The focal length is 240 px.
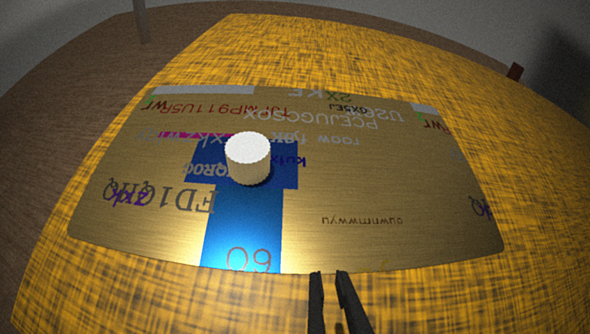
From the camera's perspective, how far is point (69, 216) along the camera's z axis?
15.7 cm

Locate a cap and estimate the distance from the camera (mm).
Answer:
(248, 157), 186 mm

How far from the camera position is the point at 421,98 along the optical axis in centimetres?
34.1

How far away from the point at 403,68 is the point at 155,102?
43.3 centimetres

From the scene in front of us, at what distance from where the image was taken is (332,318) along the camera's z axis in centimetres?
13.8

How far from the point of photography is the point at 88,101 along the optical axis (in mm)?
1378

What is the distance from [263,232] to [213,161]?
0.09 metres

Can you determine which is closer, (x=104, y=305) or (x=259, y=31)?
(x=104, y=305)

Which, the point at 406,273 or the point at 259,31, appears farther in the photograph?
the point at 259,31

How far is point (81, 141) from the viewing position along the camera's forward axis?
1.10 metres

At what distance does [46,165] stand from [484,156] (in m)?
1.95

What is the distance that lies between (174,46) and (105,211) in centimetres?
247.2

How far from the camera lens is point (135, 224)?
0.542 ft

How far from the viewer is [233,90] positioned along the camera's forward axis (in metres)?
0.30

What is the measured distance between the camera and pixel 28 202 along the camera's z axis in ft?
2.52

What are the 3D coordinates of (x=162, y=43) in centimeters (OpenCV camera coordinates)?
(-143.4, -133.6, 211.2)

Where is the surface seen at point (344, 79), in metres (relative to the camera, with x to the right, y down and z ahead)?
(0.075, -0.132, 0.346)

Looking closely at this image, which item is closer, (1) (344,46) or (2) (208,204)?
(2) (208,204)
